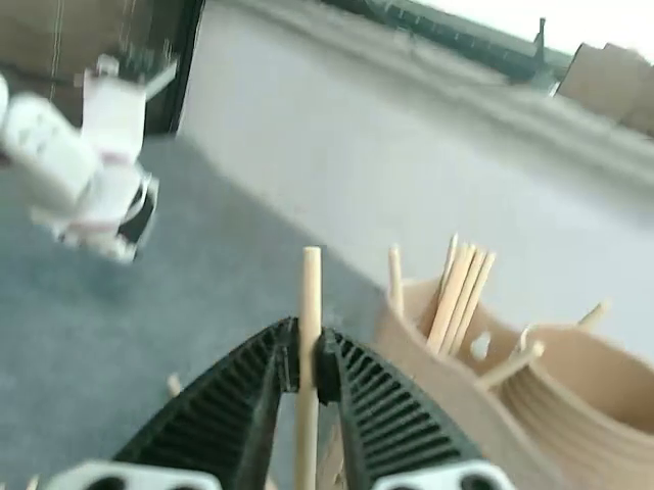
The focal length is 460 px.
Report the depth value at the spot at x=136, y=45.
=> Looking through the camera, the spot at x=136, y=45 is about 63.5 centimetres away.
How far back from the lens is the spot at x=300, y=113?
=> The spot at x=300, y=113 appears at a camera distance of 60.3 centimetres.
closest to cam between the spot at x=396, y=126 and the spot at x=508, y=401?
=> Out of the spot at x=396, y=126 and the spot at x=508, y=401, closest to the camera is the spot at x=508, y=401.
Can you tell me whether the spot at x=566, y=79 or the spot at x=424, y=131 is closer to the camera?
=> Between the spot at x=424, y=131 and the spot at x=566, y=79, the nearer to the camera turns out to be the spot at x=566, y=79.
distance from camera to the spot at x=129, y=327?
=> The range from the camera to the spot at x=129, y=327 is 38.1 centimetres.
